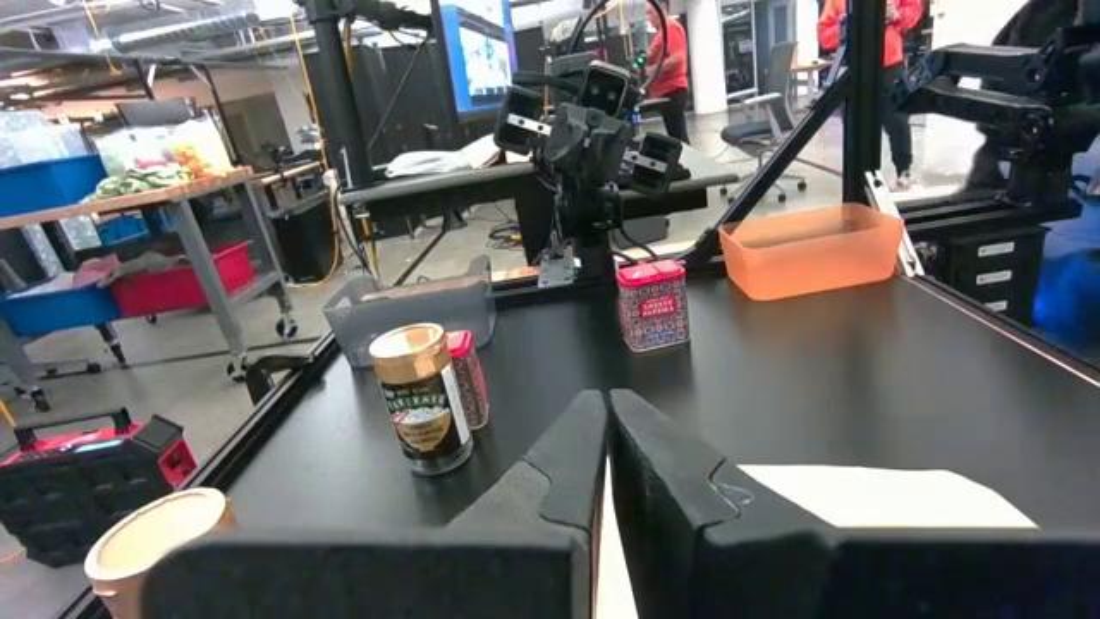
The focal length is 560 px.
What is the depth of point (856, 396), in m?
0.454
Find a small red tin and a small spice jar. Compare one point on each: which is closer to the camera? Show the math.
Small red tin: pixel (650, 282), depth ≈ 56.3 cm
Small spice jar: pixel (415, 370), depth ≈ 41.7 cm
Depths: 41.7 < 56.3
Closer to the camera: small spice jar
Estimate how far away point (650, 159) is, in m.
0.582
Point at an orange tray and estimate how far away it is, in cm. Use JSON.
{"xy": [818, 250], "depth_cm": 62.9}
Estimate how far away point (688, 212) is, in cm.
113.8
